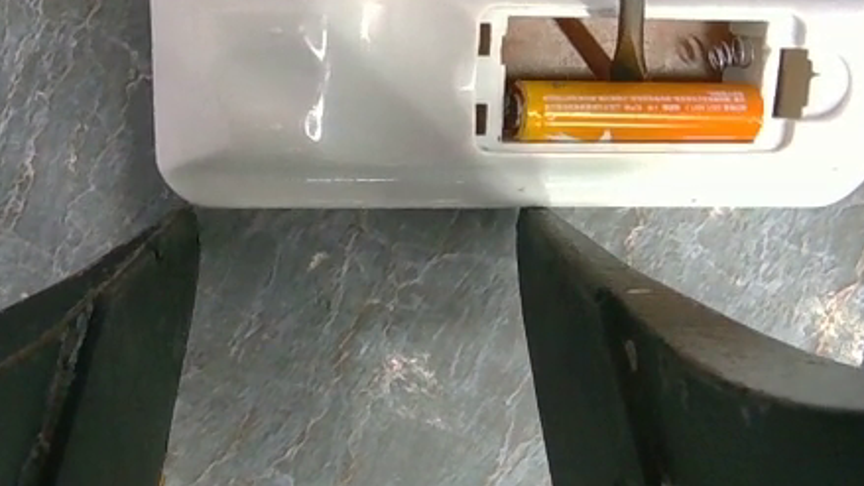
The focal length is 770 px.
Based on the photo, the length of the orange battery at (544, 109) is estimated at 1.7 inches.
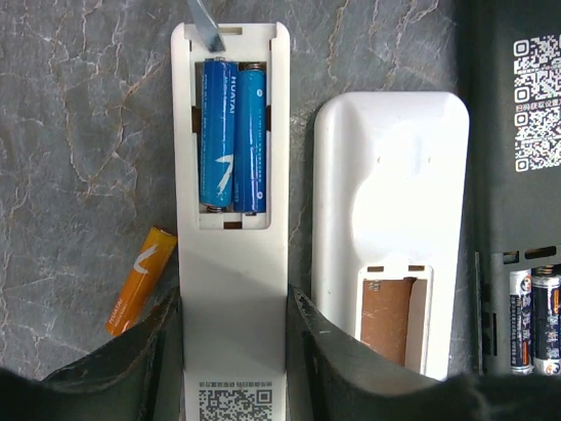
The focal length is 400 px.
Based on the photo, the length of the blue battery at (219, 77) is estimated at 1.7 inches.
